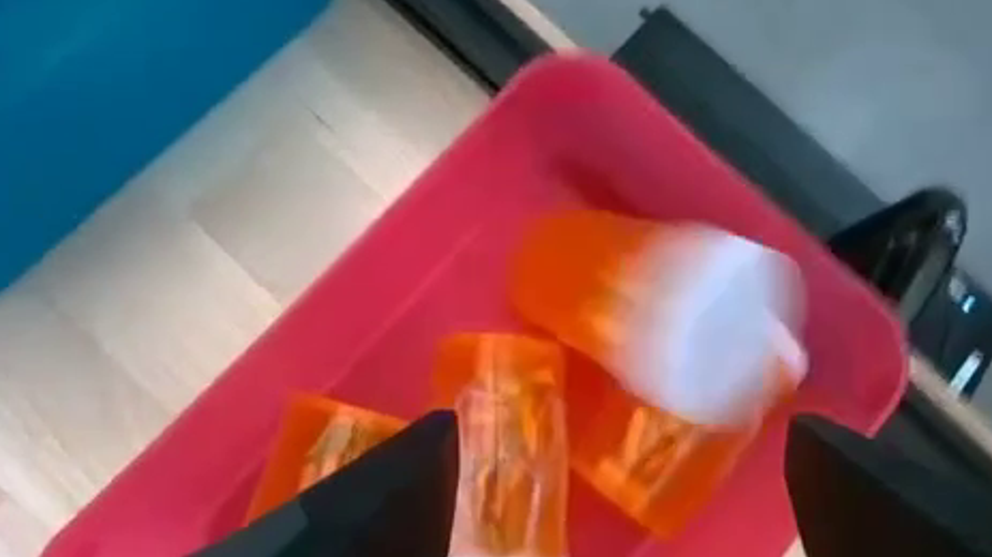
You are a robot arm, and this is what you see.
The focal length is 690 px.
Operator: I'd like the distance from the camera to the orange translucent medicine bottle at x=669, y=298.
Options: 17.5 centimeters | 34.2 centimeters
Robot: 17.5 centimeters
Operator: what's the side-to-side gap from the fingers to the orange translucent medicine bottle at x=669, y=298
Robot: right by 1.8 centimeters
